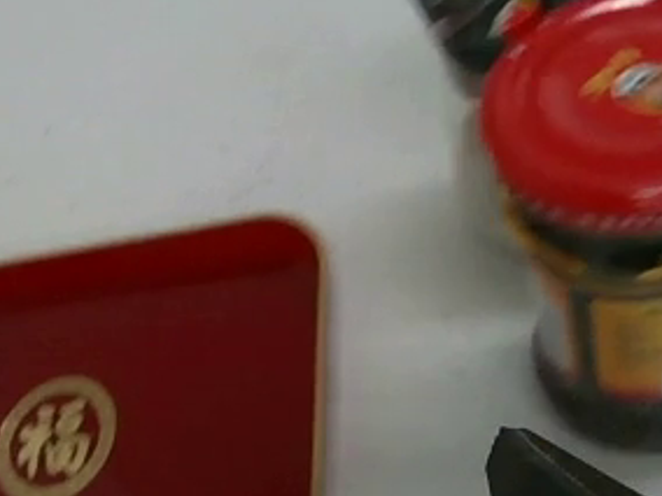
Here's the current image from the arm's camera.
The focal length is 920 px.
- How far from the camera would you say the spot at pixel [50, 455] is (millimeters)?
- approx. 355 millimeters
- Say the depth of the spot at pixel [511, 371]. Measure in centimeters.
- approx. 32 centimeters
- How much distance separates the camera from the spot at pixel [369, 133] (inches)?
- approx. 16 inches
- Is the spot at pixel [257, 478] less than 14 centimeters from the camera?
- no
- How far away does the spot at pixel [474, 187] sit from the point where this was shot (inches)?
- approx. 14 inches
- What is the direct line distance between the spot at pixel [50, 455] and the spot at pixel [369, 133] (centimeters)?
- approx. 19 centimeters
